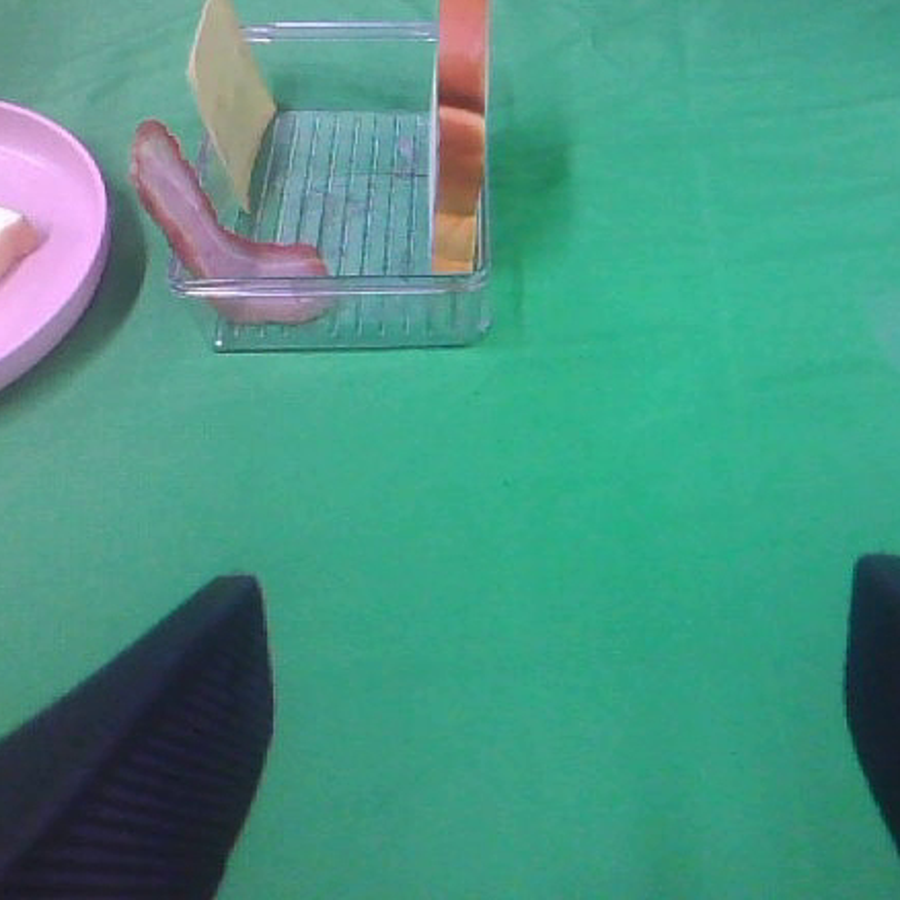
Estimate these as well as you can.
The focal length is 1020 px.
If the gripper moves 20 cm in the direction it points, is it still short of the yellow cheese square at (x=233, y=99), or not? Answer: yes
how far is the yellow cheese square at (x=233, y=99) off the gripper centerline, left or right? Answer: left 14.4 cm
